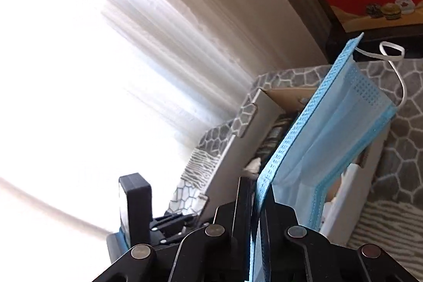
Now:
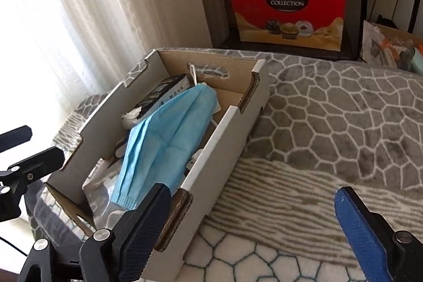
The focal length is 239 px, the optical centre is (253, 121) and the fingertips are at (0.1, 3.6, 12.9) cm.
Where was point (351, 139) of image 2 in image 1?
out of view
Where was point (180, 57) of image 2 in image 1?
[288, 93]
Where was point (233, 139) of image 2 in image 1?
[358, 192]
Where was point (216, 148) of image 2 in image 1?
[343, 207]
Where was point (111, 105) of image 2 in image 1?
[230, 160]
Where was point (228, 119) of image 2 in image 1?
[350, 178]
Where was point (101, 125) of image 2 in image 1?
[225, 181]
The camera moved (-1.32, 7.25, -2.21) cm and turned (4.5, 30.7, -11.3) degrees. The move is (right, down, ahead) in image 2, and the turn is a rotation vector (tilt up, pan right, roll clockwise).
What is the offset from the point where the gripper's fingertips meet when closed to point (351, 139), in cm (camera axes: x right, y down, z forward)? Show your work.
In image 1: out of view, so can't triangulate
Depth ≈ 26.1 cm
Right of the camera ≈ 11.4 cm
Down from the camera ≈ 2.1 cm
From the fingertips = (right, down, depth) − fingertips = (11.4, 2.1, 26.1) − (0.1, 3.6, 12.9) = (11.3, -1.5, 13.2) cm
If I closed now, would that point be between the fingertips? no
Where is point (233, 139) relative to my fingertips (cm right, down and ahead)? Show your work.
In image 1: (358, 192)
Lens distortion: too large to triangulate
Depth ≈ 23.3 cm
Right of the camera = (x − centre x) × depth ÷ focal length = (233 − 253) × 23.3 ÷ 239 = -1.9 cm
Down from the camera = (y − centre y) × depth ÷ focal length = (139 − 121) × 23.3 ÷ 239 = 1.8 cm
From the fingertips = (right, down, depth) − fingertips = (-1.9, 1.8, 23.3) − (0.1, 3.6, 12.9) = (-2.0, -1.8, 10.4) cm
If I closed now, would that point be between the fingertips? no
